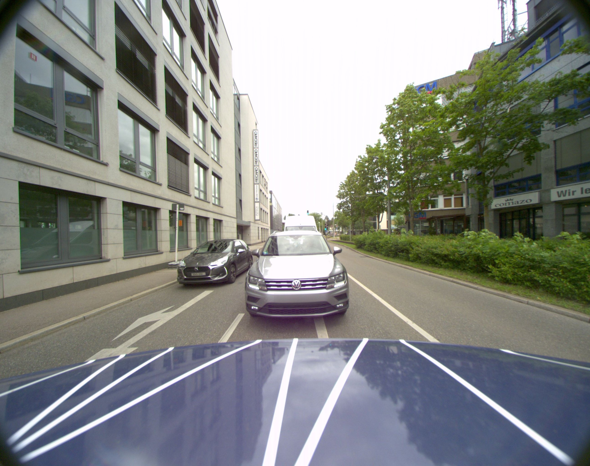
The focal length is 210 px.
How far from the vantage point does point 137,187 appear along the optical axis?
8.05 m

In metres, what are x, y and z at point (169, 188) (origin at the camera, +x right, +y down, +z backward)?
(-6.24, -2.33, -10.21)

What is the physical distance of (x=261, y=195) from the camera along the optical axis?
119 ft

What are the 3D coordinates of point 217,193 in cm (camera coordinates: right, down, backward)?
(-659, -354, -1738)

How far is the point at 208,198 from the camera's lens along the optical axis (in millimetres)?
14757

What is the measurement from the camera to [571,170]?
38.1ft

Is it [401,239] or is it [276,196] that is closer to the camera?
[401,239]

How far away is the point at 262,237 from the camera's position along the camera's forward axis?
38.7 meters

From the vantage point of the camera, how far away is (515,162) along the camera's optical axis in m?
14.5

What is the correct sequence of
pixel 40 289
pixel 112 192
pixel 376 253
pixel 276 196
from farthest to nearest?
pixel 276 196
pixel 376 253
pixel 112 192
pixel 40 289

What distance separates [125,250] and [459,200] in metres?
33.5

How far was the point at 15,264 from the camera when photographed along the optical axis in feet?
14.7

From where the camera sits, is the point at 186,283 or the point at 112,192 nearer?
the point at 186,283

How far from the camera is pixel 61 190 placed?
543 cm

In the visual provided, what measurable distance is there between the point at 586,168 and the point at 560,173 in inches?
44.0

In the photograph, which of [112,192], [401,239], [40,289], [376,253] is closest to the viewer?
[40,289]

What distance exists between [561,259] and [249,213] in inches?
1059

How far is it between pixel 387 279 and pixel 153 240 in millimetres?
9912

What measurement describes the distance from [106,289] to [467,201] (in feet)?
92.9

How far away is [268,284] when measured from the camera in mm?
3211

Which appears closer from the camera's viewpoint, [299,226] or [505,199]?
[299,226]

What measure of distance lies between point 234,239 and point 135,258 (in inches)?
489

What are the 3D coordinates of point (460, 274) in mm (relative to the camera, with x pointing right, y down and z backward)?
(5787, 1378, -7309)
